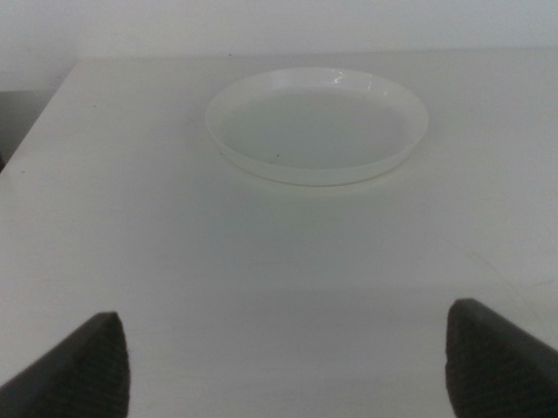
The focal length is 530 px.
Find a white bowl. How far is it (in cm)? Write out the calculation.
Pixel: (314, 127)
Edge pixels: (207, 126), (427, 126)
Size in pixels = 427 − 207 = 220 px
Actual size ≈ 18.1 cm
Distance = focal length × actual size / size in pixels = 530 × 18.1 / 220 = 43.6 cm
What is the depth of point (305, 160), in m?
0.415
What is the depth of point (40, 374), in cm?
8.9
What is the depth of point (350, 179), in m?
0.382
